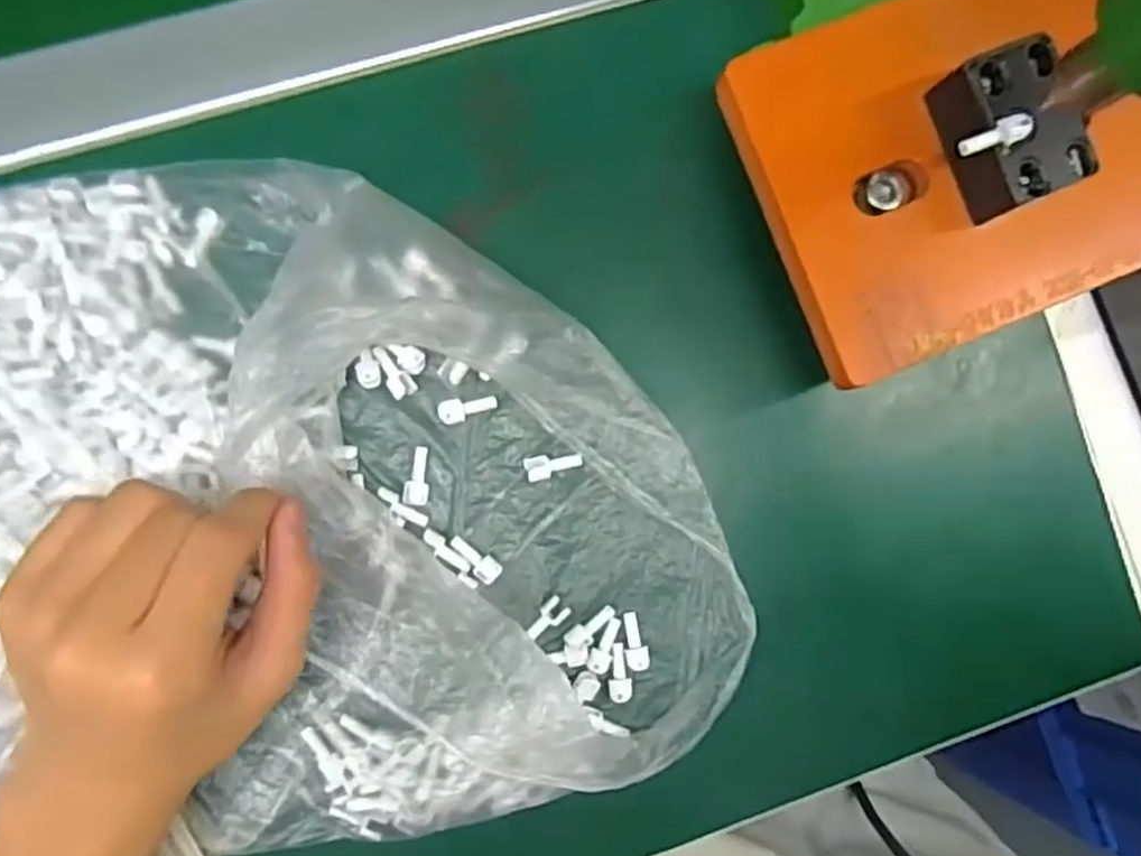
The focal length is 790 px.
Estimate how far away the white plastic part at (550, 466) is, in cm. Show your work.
Edge pixels: (525, 472), (583, 459)
True size ≈ 2.4 cm
Size in pixels = sqrt((583 - 525)^2 + (472 - 459)^2) = 59 px
Depth = focal length * true size / size in pixels = 790 * 2.4 / 59 = 32.1 cm
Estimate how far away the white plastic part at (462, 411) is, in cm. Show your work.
Edge pixels: (437, 415), (497, 401)
True size ≈ 2.5 cm
Size in pixels = sqrt((497 - 437)^2 + (415 - 401)^2) = 62 px
Depth = focal length * true size / size in pixels = 790 * 2.5 / 62 = 31.9 cm
